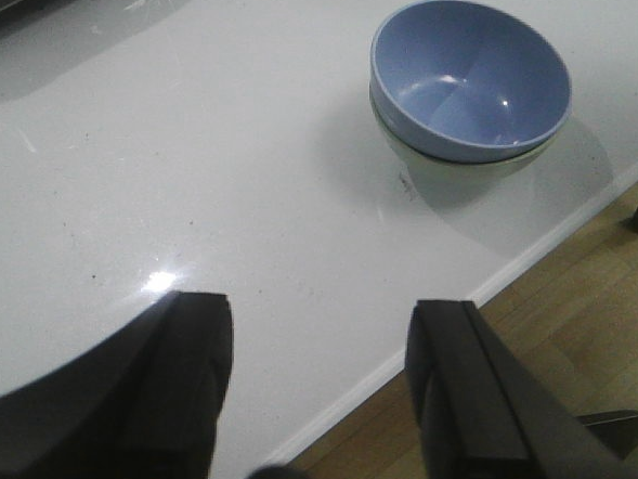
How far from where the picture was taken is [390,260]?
0.365 metres

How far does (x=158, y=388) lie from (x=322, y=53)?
1.387 ft

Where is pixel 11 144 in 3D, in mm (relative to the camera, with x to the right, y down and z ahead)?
(-264, -82, 458)

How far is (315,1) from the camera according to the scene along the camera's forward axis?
497mm

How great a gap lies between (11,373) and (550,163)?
40.0cm

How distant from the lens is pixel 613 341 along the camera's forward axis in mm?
1027

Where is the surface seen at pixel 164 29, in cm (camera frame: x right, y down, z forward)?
(-14.9, -20.2, 50.7)

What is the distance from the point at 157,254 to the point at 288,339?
0.120 meters

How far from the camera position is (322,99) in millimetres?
441

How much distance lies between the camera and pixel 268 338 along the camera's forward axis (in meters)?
0.351

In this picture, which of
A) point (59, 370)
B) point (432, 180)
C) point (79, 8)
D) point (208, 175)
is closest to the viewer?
point (59, 370)

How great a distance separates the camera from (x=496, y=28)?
37.8 cm

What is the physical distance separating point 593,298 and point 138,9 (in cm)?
97.0

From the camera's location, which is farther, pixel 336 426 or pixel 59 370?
pixel 336 426

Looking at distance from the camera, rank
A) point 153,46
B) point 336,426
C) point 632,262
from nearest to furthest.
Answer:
1. point 336,426
2. point 153,46
3. point 632,262

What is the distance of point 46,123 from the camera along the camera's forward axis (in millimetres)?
466

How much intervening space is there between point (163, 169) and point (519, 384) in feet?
1.256

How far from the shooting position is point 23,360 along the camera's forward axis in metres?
0.366

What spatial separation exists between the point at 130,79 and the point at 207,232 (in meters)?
0.187

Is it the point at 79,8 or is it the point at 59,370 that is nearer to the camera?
the point at 59,370

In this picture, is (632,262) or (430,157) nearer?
(430,157)

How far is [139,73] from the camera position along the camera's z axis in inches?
19.00

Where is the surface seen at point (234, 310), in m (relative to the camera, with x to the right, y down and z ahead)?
(-0.057, 0.048, 0.363)
